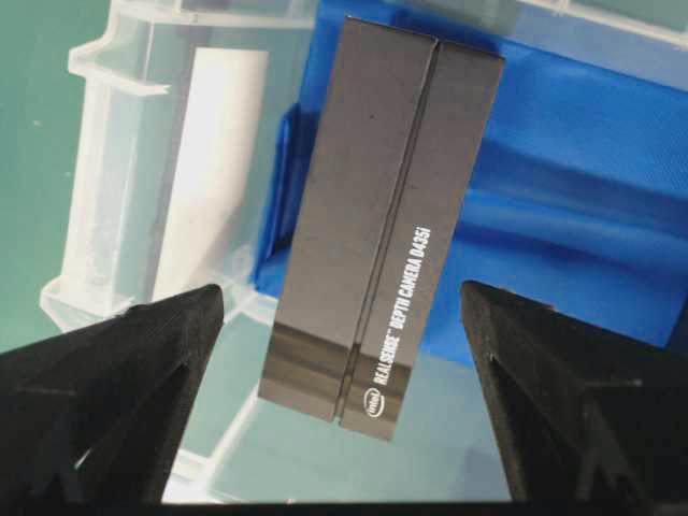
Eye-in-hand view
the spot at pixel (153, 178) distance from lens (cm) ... 21.5
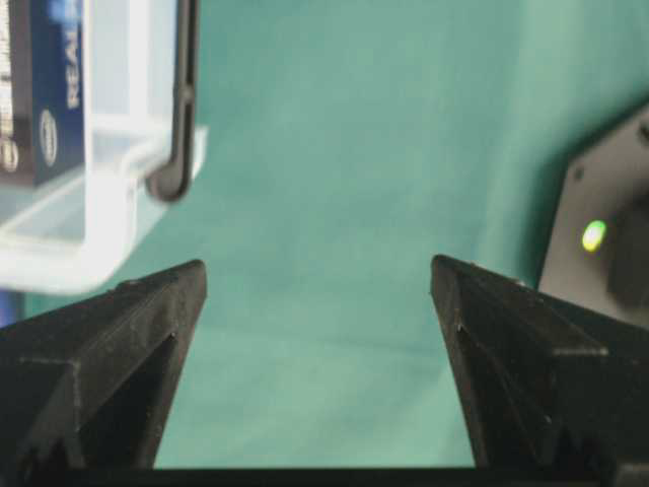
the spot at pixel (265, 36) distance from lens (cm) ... 35.9
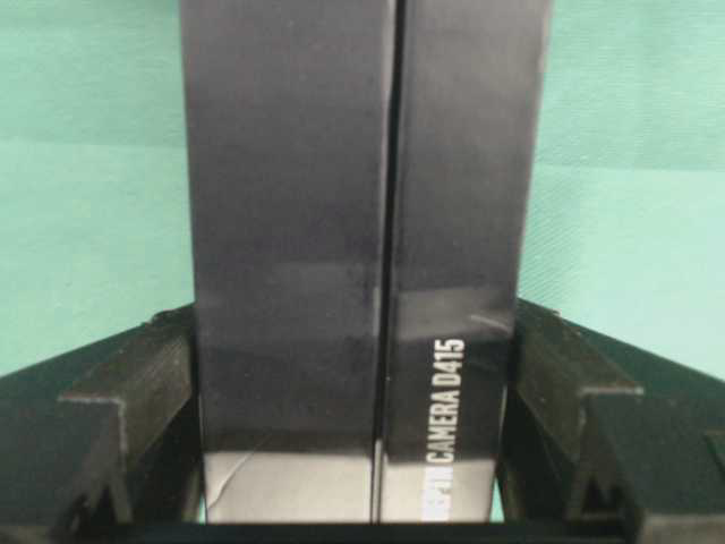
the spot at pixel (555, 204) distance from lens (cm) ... 20.3
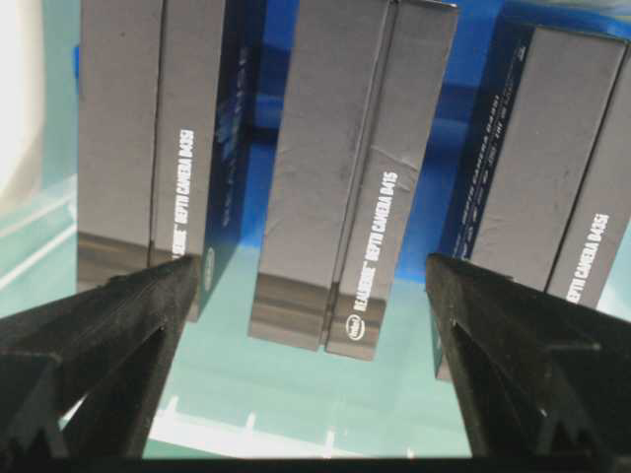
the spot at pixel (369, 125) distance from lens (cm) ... 23.1
